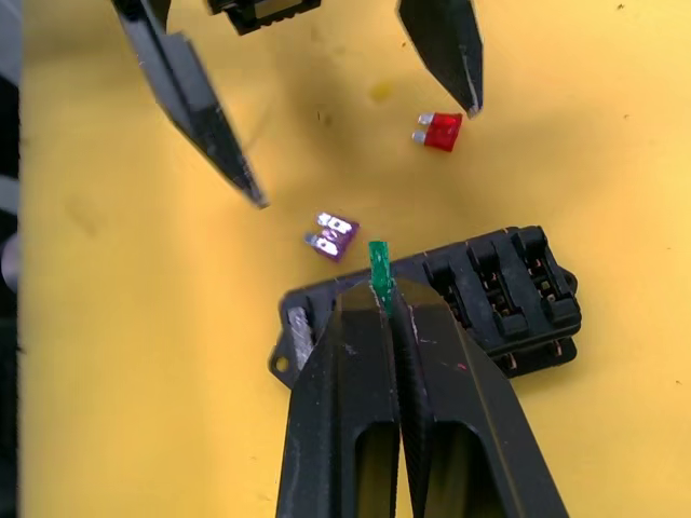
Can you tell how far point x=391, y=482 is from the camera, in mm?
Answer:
Point x=391, y=482 sits about 62 millimetres away.
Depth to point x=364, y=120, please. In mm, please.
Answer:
About 196 millimetres from the camera.
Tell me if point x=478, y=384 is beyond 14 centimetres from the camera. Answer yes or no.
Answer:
no
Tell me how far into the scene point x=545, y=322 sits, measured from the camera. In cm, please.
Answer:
About 12.7 centimetres.
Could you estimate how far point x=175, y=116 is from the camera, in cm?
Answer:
Close to 11.7 centimetres.
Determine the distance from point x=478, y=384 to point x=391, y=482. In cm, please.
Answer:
About 1.9 centimetres, straight-line.
